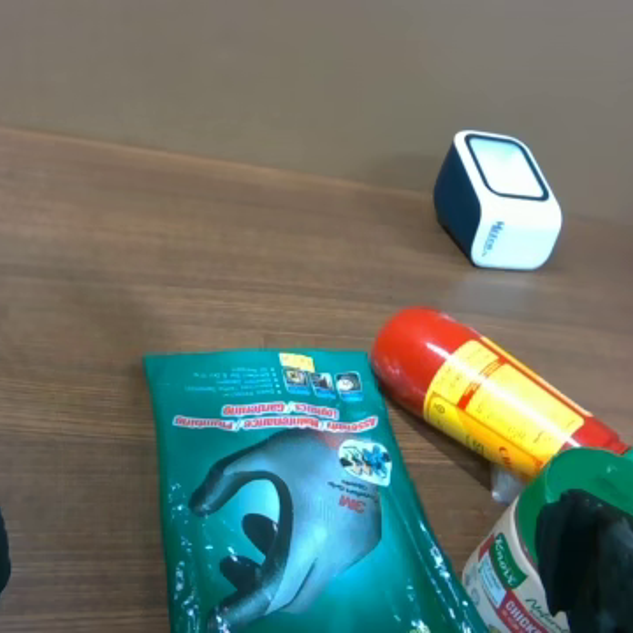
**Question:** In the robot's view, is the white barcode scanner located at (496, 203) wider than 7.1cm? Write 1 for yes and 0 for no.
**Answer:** 1

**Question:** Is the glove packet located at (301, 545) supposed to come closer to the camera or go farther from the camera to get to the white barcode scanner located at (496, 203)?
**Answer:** farther

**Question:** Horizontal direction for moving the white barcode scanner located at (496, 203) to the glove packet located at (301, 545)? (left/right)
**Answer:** left

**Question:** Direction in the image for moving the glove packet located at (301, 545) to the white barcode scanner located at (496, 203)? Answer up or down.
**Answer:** up

